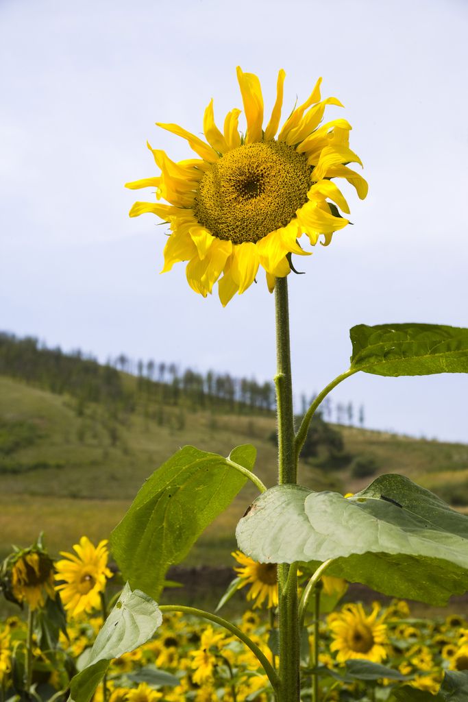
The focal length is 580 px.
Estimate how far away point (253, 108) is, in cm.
46.9
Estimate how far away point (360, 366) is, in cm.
41.6
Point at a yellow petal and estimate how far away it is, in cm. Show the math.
Pixel: (251, 105)
Endpoints: (239, 66), (256, 141)
Size in the image = sqrt((256 - 239)^2 + (141 - 66)^2) = 77 px
Physical size: about 6.2 cm
Depth = focal length * physical size / size in the image = 580 * 6.2 / 77 = 46.7 cm
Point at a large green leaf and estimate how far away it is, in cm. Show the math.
Pixel: (175, 513)
Endpoints: (123, 575), (247, 444)
Size in the image = sqrt((247 - 123)^2 + (575 - 444)^2) = 180 px
Physical size: about 14.1 cm
Depth = focal length * physical size / size in the image = 580 * 14.1 / 180 = 45.4 cm
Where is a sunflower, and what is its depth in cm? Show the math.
Pixel: (252, 190)
Endpoints: (164, 268), (340, 106)
Size in the image = sqrt((340 - 164)^2 + (268 - 106)^2) = 239 px
Physical size: about 18.5 cm
Depth = focal length * physical size / size in the image = 580 * 18.5 / 239 = 44.9 cm
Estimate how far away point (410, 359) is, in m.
0.405
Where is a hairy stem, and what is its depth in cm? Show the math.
Pixel: (284, 386)
Endpoints: (281, 278), (287, 481)
Size in the image = sqrt((287 - 281)^2 + (481 - 278)^2) = 203 px
Physical size: about 14.8 cm
Depth = focal length * physical size / size in the image = 580 * 14.8 / 203 = 42.3 cm
